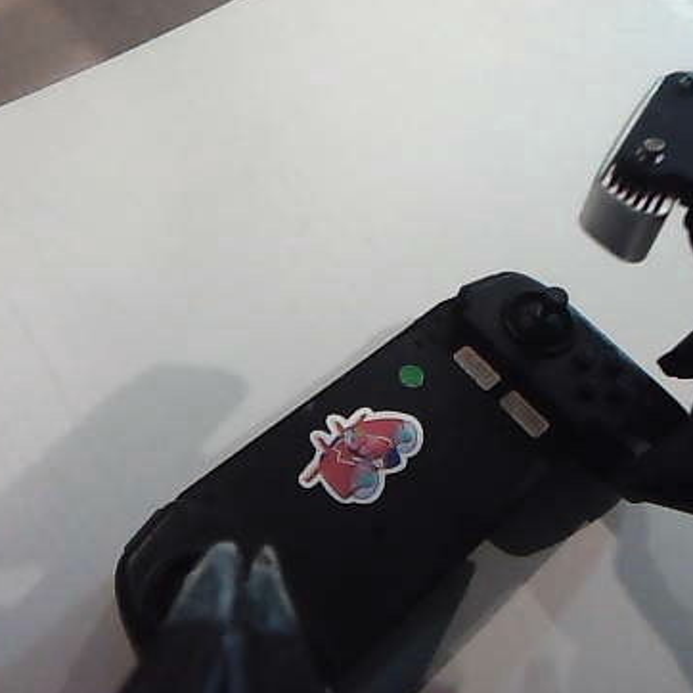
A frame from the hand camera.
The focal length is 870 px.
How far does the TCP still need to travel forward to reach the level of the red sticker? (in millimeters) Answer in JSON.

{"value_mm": 181}

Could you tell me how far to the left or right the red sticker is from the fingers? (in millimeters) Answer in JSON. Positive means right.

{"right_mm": 23}

